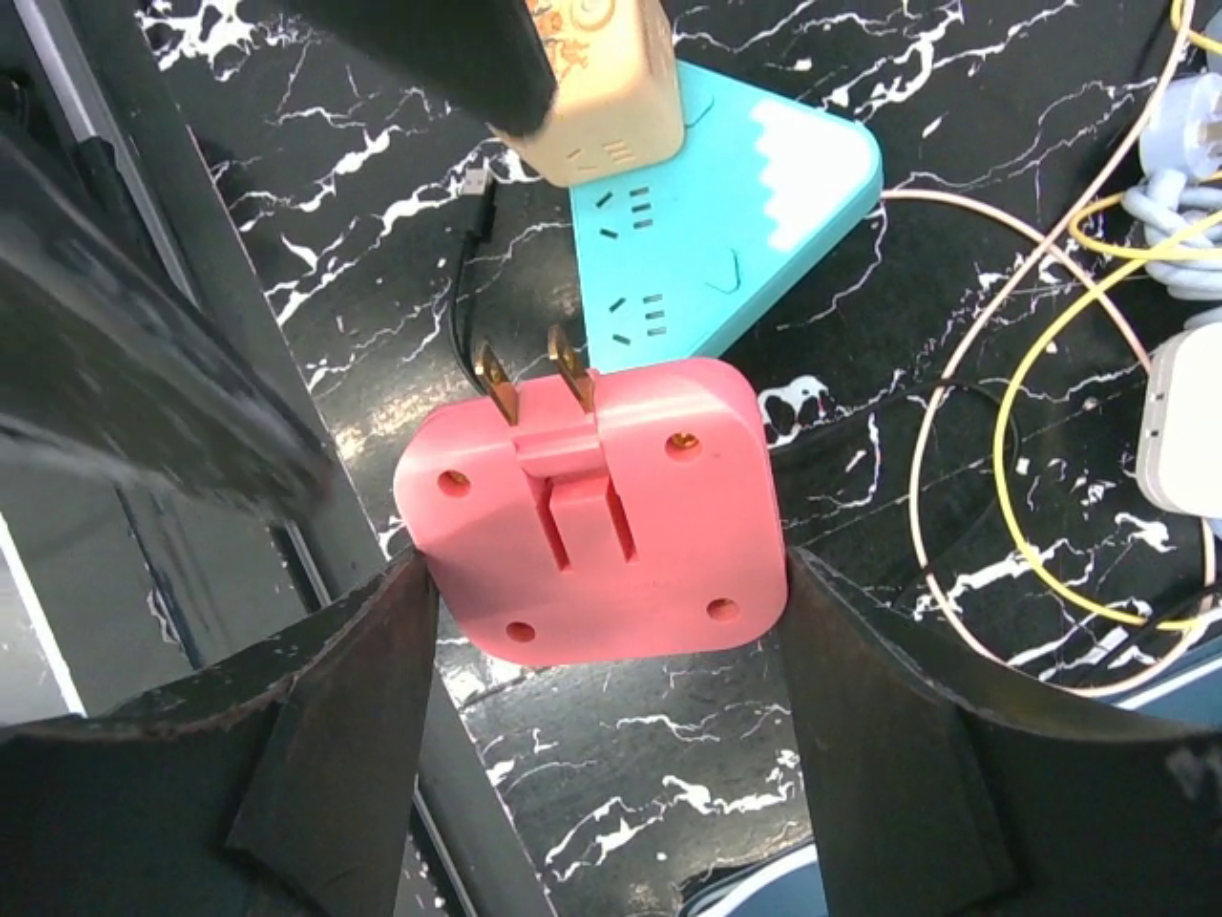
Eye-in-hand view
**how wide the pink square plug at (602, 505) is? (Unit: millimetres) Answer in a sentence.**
The breadth of the pink square plug at (602, 505) is about 64 mm.

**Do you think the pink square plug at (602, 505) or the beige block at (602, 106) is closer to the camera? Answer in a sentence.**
In the depth comparison of the pink square plug at (602, 505) and the beige block at (602, 106), the closer one is the pink square plug.

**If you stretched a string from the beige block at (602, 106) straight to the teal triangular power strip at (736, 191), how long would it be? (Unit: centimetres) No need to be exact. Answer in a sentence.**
From the beige block at (602, 106) to the teal triangular power strip at (736, 191) it is 6 cm.

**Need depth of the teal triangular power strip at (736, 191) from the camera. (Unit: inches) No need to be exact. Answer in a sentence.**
The estimated depth of the teal triangular power strip at (736, 191) from the camera is 11 in.

